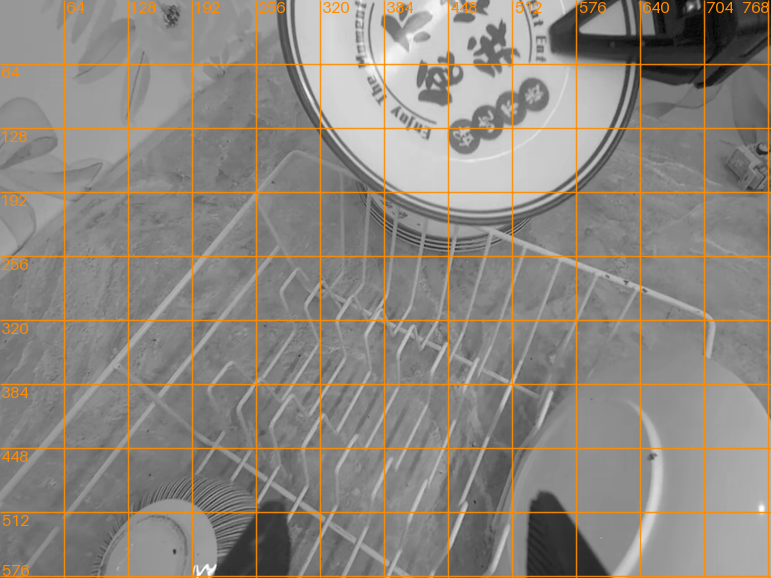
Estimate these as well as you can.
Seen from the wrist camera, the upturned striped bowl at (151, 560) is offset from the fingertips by 13.7 cm to the left.
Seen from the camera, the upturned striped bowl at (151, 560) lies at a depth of 26.8 cm.
